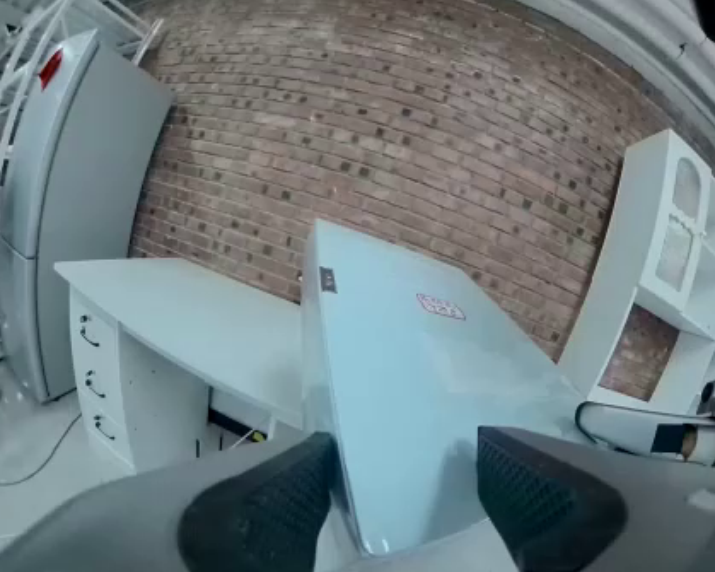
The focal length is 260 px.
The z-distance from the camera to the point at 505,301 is 92.6 cm.
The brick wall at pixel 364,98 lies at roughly 94.7 cm from the camera.
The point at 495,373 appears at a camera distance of 12.7 cm.
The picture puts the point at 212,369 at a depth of 47.3 cm.
